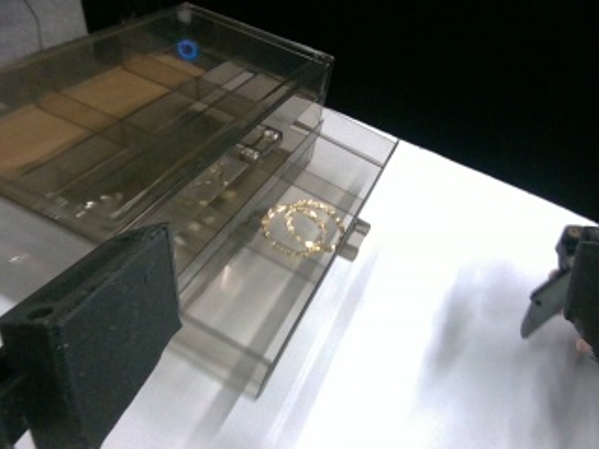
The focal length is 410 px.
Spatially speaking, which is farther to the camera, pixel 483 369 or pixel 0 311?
pixel 483 369

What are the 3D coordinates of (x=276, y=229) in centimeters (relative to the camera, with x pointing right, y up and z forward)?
(-1.7, -0.4, 31.8)

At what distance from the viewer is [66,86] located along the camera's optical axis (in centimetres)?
25.8

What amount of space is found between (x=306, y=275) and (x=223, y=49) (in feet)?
0.632

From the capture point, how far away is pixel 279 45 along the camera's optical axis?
1.015ft

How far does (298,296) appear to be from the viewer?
281mm

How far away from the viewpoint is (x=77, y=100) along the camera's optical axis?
0.264m

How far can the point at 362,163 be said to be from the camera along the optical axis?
0.399 metres

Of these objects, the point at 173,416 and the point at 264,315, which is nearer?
the point at 173,416

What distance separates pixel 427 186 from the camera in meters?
0.394

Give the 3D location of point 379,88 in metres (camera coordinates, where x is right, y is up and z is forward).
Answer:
(0.147, 0.249, 0.735)

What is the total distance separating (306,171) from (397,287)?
138mm

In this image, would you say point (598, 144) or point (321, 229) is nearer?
point (321, 229)

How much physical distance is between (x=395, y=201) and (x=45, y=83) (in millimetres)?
272

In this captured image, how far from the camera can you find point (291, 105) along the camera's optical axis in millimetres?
278

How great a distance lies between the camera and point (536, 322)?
213mm

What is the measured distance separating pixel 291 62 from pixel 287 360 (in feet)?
0.707

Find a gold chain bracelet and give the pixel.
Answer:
(302, 227)
